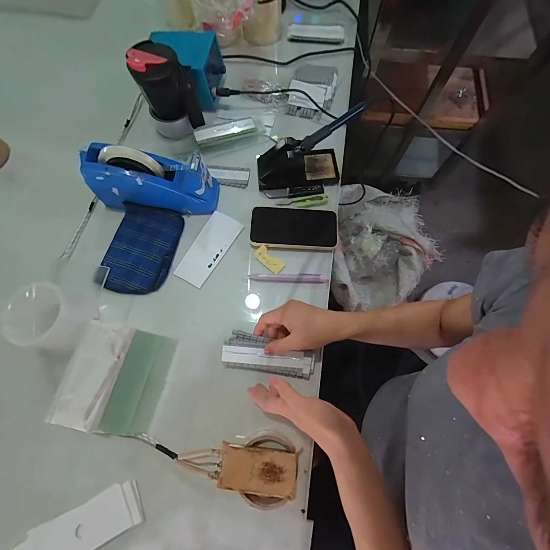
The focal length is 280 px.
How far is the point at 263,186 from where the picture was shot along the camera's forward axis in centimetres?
55.6

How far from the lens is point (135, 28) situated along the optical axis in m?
0.708

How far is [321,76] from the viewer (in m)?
0.645

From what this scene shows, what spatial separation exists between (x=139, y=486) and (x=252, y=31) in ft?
3.042

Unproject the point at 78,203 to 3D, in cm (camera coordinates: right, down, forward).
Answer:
(-39.2, -14.3, 56.4)

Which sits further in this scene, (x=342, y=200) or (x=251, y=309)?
(x=342, y=200)

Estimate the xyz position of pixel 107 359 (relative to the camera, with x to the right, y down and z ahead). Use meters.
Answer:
(-0.235, 0.118, 0.397)

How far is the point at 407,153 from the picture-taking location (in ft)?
4.356

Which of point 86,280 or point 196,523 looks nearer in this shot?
point 196,523

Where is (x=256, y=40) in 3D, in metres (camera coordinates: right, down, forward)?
(-0.044, -0.570, 0.680)

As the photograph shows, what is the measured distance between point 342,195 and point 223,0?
2.008 feet

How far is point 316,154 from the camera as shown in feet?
1.898

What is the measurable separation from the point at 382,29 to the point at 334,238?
3.607 feet

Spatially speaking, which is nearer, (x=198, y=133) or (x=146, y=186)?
(x=146, y=186)

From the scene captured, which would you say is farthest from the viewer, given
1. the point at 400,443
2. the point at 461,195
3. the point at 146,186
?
the point at 461,195

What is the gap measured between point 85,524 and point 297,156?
0.637 metres

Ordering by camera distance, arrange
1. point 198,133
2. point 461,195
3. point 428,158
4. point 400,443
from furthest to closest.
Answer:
point 461,195 > point 428,158 > point 198,133 > point 400,443

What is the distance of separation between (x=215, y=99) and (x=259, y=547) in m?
0.785

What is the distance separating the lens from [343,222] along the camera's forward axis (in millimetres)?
985

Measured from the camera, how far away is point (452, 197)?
1568mm

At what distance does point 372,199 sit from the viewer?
96.5cm

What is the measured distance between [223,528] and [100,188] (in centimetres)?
55.7

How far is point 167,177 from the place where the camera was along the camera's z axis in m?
0.490
